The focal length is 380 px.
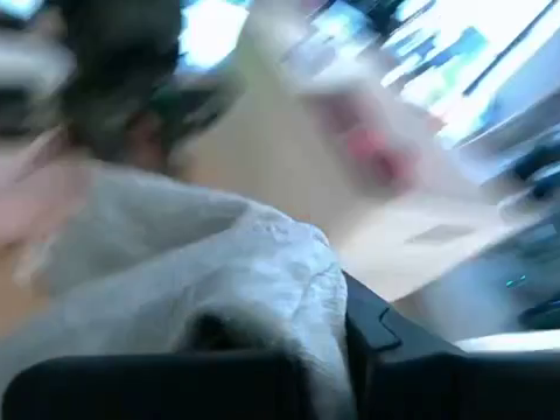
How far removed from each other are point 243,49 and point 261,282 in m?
0.43

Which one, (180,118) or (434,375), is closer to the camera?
(434,375)

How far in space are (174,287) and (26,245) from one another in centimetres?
34.1

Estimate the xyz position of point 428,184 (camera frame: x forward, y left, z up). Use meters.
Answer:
(0.547, -0.216, 0.036)

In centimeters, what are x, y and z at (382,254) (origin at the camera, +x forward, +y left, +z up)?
(38.2, -10.3, -4.5)

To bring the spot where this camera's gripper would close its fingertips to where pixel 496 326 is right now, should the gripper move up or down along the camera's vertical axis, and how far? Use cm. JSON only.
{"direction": "down", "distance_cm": 73.1}

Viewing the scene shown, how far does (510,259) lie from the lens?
2992 millimetres

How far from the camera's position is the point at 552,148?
306.0 cm

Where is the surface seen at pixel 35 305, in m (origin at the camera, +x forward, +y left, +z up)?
(0.319, 0.209, -0.081)

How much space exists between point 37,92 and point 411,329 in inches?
10.66

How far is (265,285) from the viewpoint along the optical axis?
0.248 ft

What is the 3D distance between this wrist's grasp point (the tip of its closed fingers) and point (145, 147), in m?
0.21

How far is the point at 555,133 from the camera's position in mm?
3098

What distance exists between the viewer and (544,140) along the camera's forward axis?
10.315 feet

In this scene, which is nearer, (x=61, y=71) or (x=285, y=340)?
(x=285, y=340)

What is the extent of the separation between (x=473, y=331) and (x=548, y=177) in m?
1.59

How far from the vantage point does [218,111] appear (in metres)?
0.33

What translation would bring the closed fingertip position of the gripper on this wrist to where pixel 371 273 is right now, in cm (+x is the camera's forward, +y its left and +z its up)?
(31.4, -9.2, -5.3)

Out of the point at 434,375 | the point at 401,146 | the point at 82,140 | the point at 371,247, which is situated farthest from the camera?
the point at 401,146

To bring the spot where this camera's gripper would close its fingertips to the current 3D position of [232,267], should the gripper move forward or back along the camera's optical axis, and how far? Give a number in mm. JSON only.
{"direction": "back", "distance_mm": 29}

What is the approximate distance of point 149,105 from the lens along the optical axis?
0.28 meters

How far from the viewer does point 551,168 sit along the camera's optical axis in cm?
300.1

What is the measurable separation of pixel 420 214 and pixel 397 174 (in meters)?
0.21

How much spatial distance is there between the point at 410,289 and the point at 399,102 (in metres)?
0.30

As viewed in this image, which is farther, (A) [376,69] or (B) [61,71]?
(A) [376,69]

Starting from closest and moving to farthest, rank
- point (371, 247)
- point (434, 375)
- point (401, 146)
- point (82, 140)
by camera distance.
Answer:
point (434, 375) → point (82, 140) → point (371, 247) → point (401, 146)

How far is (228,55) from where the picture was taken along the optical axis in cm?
49.0
